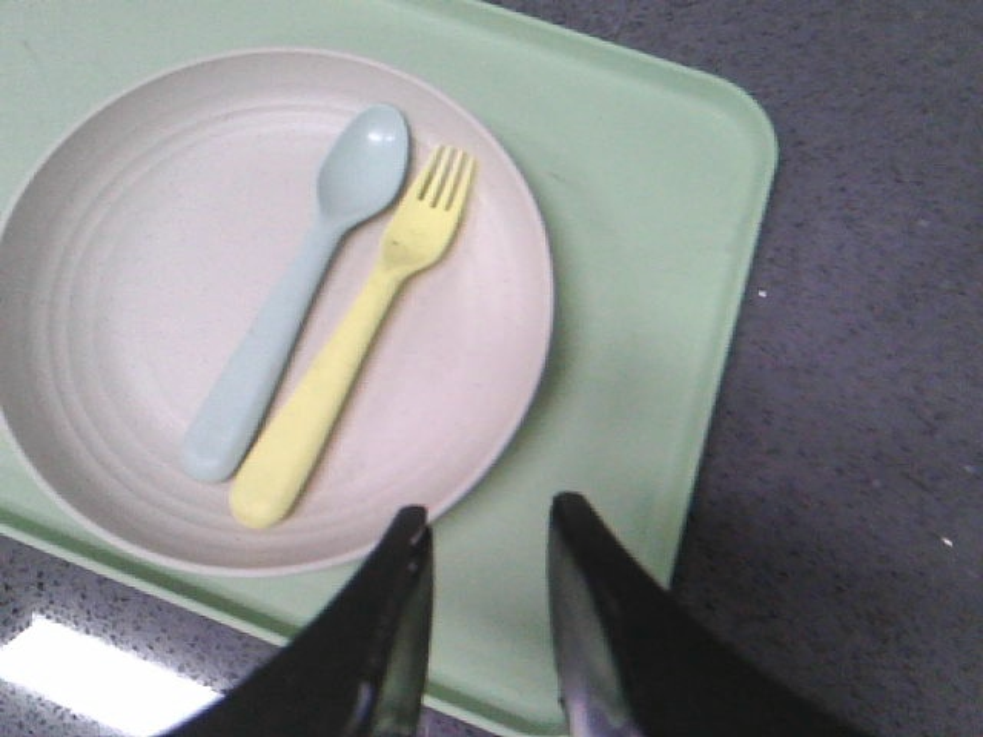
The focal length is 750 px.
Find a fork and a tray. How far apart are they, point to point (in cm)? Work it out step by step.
Fork: at (274, 472), depth ≈ 26.3 cm
Tray: at (647, 157), depth ≈ 32.0 cm
Gap in the image plane ≈ 18.8 cm
Depth gap = 32.0 - 26.3 = 5.7 cm
Distance = √(gap in the image plane² + depth gap²) = √(18.8² + 5.7²) = 19.6 cm
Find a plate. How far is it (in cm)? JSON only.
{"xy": [151, 234], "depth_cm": 29.6}
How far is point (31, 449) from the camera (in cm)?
24.7
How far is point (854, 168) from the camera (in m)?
0.326
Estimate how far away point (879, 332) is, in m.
0.303
